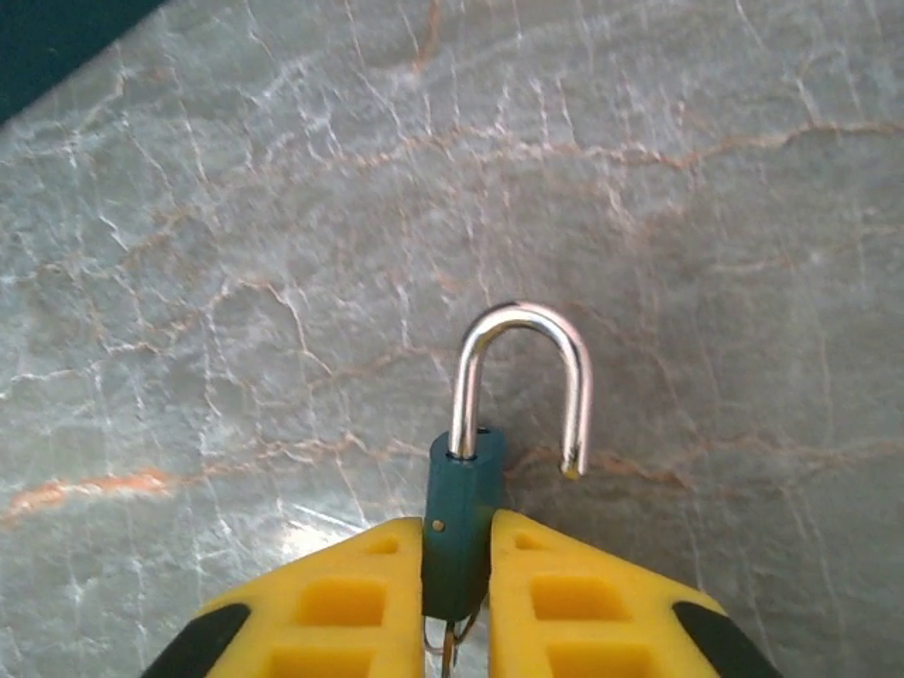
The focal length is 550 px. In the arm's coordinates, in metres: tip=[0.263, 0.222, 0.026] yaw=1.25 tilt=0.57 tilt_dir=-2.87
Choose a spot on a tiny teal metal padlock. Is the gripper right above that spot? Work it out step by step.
Tiny teal metal padlock: pixel (462, 516)
Going straight down, the gripper lands at: (459, 542)
Offset right in the image ≈ 0.003 m
Offset up in the image ≈ 0.006 m
Image right, in the arm's axes = (cos(yaw), sin(yaw)) = (cos(1.25), sin(1.25)) = (0.315, 0.949)
Image up, in the arm's axes = (-sin(yaw), cos(yaw)) = (-0.949, 0.315)
Move = offset right * image right + offset up * image up = 0.003 * (0.315, 0.949) + 0.006 * (-0.949, 0.315) = (-0.005, 0.005) m
Target = tip + move = (0.263, 0.222) + (-0.005, 0.005) = (0.258, 0.227) m
Distance to move = sqrt((-0.005)^2 + 0.005^2) = 0.007 m
Lined up (within 0.02 m)? 0.007 < 0.02, so yes
